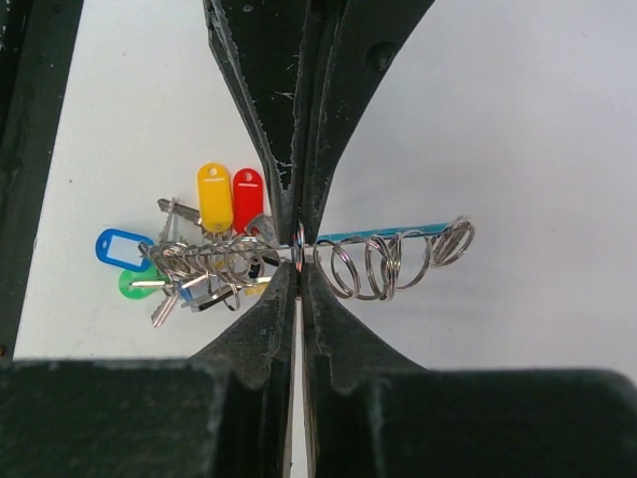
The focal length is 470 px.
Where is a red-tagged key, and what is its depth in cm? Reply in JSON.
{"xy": [247, 180], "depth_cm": 33.3}
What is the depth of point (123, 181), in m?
0.309
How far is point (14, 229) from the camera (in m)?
0.291
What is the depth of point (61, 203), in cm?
29.6
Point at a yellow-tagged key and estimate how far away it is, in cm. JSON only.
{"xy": [215, 202], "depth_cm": 32.1}
